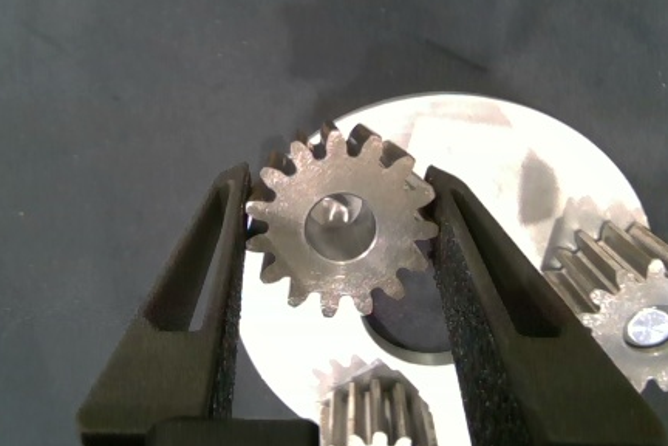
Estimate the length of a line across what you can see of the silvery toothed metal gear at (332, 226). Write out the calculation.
True size: about 3.5 cm
Edge pixels: (275, 258), (420, 179)
Size in the image = sqrt((420 - 275)^2 + (258 - 179)^2) = 165 px
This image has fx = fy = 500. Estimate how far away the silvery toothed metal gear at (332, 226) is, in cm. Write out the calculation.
Depth = focal length * true size / size in the image = 500 * 3.5 / 165 = 10.6 cm
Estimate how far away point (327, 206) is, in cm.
11.5
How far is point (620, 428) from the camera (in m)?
0.06
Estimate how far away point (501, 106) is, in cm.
14.2
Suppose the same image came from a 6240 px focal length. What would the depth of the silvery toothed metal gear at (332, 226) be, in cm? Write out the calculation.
Depth = focal length * true size / size in the image = 6240 * 3.5 / 165 = 132.4 cm
